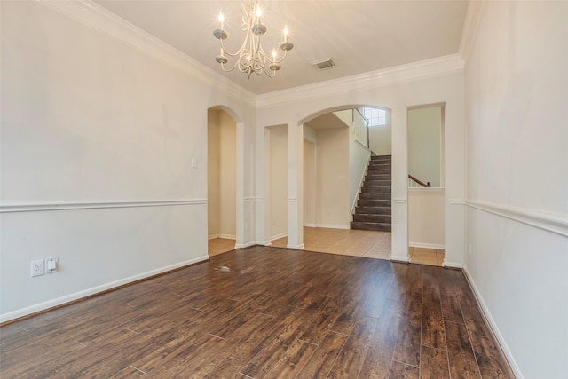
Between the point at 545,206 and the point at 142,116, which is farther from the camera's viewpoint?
the point at 142,116

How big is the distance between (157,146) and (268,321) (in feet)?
7.83

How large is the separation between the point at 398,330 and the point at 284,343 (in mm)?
843

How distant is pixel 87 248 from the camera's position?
8.25ft

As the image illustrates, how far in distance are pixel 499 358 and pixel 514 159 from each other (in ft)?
3.97

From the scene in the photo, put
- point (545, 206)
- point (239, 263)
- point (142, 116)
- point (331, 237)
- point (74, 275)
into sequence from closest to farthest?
point (545, 206) < point (74, 275) < point (142, 116) < point (239, 263) < point (331, 237)

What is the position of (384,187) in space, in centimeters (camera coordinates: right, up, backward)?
(294, 5, -766)

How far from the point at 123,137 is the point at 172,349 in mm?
2200

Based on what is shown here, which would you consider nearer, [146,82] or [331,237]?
[146,82]

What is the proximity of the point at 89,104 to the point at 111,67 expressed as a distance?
485 mm

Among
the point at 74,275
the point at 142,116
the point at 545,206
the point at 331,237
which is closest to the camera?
the point at 545,206

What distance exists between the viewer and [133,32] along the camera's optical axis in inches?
114

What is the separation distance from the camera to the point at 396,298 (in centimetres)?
249

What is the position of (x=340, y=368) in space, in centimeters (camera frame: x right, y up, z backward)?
(32, -103, -150)

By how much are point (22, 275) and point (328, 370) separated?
8.08 feet

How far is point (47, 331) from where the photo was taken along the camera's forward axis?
6.23 ft

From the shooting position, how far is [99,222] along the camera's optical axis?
2615mm

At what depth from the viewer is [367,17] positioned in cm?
270

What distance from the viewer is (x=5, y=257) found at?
2021 millimetres

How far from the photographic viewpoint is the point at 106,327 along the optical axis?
6.44 feet

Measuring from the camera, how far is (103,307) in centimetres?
229

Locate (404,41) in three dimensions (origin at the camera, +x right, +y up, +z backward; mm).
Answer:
(1438, 1772, -3135)

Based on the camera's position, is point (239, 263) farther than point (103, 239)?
Yes
